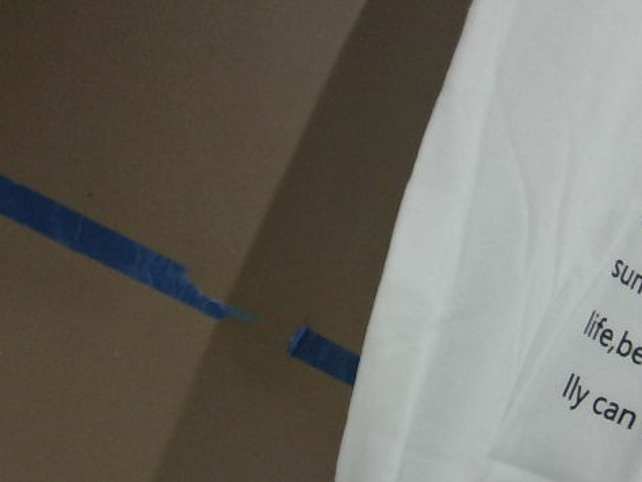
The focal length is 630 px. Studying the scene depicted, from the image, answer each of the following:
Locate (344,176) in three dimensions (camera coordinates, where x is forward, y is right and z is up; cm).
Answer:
(19.9, 0.7, 2.0)

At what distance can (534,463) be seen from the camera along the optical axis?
21.2 cm

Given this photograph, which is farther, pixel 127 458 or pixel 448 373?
pixel 127 458

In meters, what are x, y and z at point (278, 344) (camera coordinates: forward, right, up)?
(0.198, -0.013, -0.033)

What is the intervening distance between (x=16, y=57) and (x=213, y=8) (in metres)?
0.06

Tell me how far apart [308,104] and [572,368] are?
0.407ft

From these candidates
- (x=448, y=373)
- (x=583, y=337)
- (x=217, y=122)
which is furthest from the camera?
(x=583, y=337)

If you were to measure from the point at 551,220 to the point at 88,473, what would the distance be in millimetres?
160

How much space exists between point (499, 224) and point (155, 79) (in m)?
0.11

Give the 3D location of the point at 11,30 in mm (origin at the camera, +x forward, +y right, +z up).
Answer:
(172, -84, 57)

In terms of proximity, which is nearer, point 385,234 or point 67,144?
point 67,144

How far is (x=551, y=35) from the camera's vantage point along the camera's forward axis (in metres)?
0.19

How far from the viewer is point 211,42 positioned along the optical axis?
7.33 inches

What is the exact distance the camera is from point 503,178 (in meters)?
0.18

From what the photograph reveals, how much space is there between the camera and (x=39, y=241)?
0.18 m

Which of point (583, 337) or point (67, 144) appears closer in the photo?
point (67, 144)

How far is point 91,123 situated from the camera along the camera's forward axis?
17.9 cm

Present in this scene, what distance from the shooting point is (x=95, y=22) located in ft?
0.58

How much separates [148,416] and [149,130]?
0.280 feet

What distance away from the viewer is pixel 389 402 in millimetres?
154

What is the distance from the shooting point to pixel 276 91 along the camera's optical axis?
192mm

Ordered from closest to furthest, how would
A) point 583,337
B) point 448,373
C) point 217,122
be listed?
point 448,373 → point 217,122 → point 583,337

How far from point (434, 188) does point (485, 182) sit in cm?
1.8
